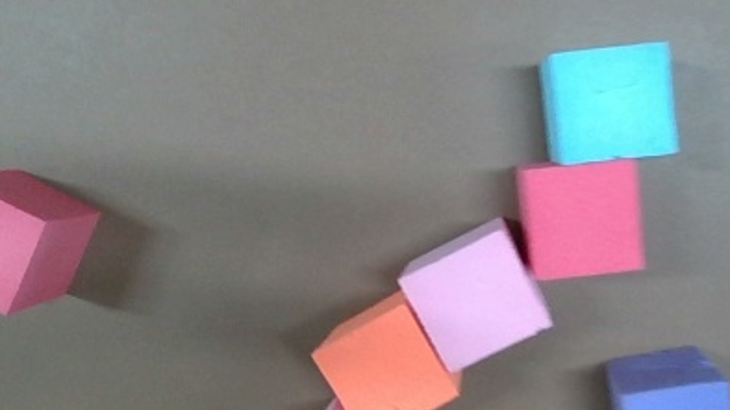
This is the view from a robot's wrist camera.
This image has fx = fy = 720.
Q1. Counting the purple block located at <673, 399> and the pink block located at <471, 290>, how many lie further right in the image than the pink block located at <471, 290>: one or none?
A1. one

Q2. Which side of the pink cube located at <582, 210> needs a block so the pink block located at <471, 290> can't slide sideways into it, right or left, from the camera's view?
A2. left

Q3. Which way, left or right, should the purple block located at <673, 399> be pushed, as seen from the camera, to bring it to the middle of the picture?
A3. left

